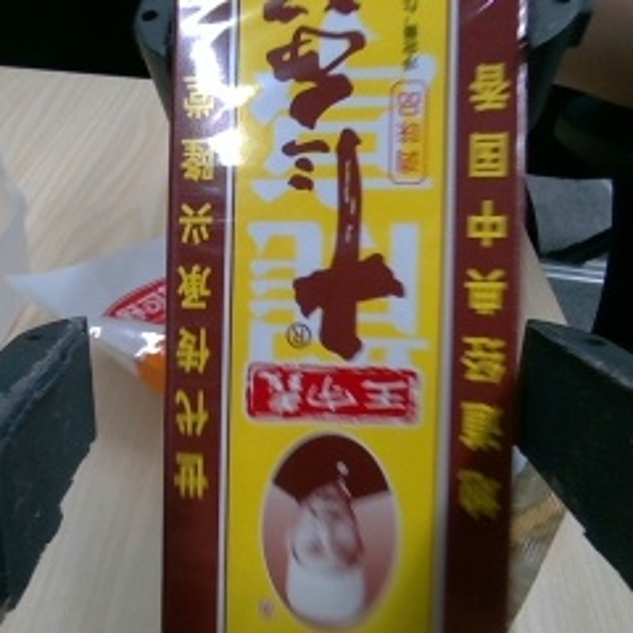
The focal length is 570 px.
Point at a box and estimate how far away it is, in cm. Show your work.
Location: (349, 101)
Endpoints: (169, 314), (517, 318)
Apparent span = sqrt((517 - 169)^2 + (318 - 314)^2) = 348 px
True span: about 5.4 cm
Distance from the camera = focal length * true span / apparent span = 570 * 5.4 / 348 = 8.8 cm
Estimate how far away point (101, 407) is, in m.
0.232
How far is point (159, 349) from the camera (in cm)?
20.3
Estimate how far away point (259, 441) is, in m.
0.090
